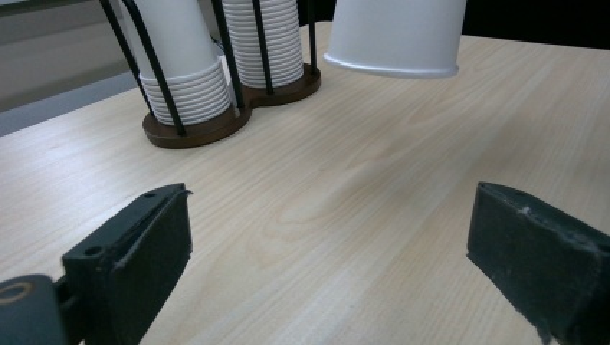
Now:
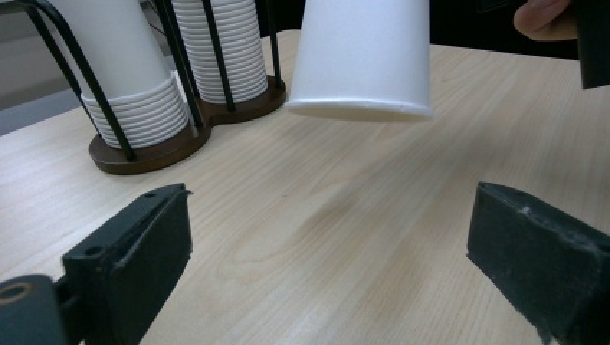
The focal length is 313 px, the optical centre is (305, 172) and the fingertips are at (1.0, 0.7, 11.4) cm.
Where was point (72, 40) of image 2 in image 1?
[141, 26]
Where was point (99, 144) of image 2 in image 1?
[152, 121]
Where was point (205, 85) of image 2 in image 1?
[247, 70]
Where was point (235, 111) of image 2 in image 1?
[273, 94]
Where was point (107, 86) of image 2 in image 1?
[165, 68]
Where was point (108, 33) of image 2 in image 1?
[169, 19]
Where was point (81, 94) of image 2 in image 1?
[139, 74]
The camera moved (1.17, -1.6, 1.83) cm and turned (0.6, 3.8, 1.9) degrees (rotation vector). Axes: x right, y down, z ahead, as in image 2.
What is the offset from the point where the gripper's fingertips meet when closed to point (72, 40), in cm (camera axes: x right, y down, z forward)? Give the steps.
Match in image 1: (141, 26)
Lens distortion: small
With the camera's turn undone = (141, 26) rotated by (-0.6, -3.8, -1.9) degrees = (109, 30)
Disparity in x = 109 - 72 = 37 px
Pixels from centre = 109 - 305 = -196 px
Depth = (focal length * move right - pixels from centre * move ahead) / disparity = (313 * 1.17 - (-196) * 1.83) / 37 = (366.21 - (-358.68)) / 37 = 724.89 / 37 = 19.6 cm
Right of the camera ~ -14.7 cm
Down from the camera ~ -8.4 cm
From the fingertips = (right, down, depth) - fingertips = (-14.7, -8.4, 19.6) - (1.0, 0.7, 11.4) = (-15.7, -9.1, 8.2) cm
Between the fingers? no
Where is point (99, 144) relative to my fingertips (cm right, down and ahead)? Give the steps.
Match in image 1: (152, 121)
Lens distortion: small
With the camera's turn undone = (152, 121) rotated by (-0.6, -3.8, -1.9) degrees = (124, 128)
Disparity in x = 124 - 99 = 25 px
Pixels from centre = 124 - 305 = -181 px
Depth = (focal length * move right - pixels from centre * move ahead) / disparity = (313 * 1.17 - (-181) * 1.83) / 25 = (366.21 - (-331.23)) / 25 = 697.44 / 25 = 27.9 cm
Right of the camera = (x - centre x) * depth / focal length = (99 - 305) * 27.9 / 313 = -18.4 cm
Down from the camera = (y - centre y) * depth / focal length = (144 - 172) * 27.9 / 313 = -2.5 cm
From the fingertips = (right, down, depth) - fingertips = (-18.4, -2.5, 27.9) - (1.0, 0.7, 11.4) = (-19.4, -3.2, 16.5) cm
Between the fingers? no
